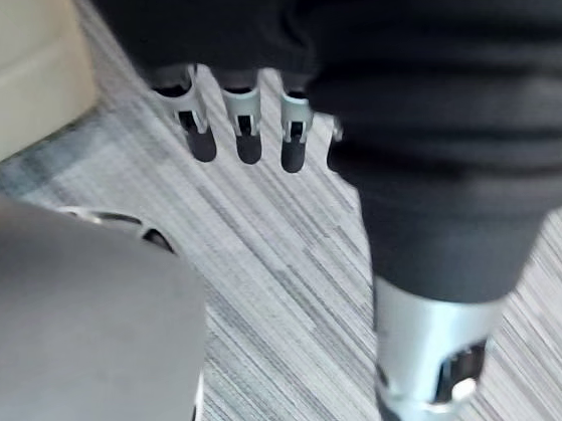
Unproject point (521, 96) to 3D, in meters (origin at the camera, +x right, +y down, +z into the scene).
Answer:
(0.064, -0.030, 0.080)

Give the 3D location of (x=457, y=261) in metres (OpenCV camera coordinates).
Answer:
(0.040, 0.012, 0.067)

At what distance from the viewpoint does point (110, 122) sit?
0.619 m

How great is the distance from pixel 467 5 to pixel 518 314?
40.55 inches

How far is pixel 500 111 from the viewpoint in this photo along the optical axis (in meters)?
0.082

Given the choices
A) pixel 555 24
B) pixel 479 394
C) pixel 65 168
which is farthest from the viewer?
pixel 479 394

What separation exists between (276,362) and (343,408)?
0.627 feet

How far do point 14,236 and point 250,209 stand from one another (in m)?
0.524

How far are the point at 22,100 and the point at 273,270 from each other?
491 mm

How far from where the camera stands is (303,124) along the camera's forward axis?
0.482 ft

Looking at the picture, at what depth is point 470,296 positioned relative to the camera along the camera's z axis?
0.068m

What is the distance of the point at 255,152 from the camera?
178 millimetres

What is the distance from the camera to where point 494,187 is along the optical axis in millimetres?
82

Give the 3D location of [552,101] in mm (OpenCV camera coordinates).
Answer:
(73, -29, 80)

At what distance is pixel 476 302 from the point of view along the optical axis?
0.224ft

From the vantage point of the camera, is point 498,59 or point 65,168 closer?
point 498,59

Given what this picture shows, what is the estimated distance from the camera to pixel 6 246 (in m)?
0.160

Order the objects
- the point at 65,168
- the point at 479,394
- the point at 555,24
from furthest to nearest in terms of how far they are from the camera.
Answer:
the point at 479,394 → the point at 65,168 → the point at 555,24

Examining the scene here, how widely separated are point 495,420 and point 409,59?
3.307ft

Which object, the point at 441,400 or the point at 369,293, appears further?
the point at 369,293

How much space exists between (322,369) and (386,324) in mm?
666

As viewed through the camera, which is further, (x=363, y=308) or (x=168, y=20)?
(x=363, y=308)

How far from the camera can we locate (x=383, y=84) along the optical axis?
0.068 m
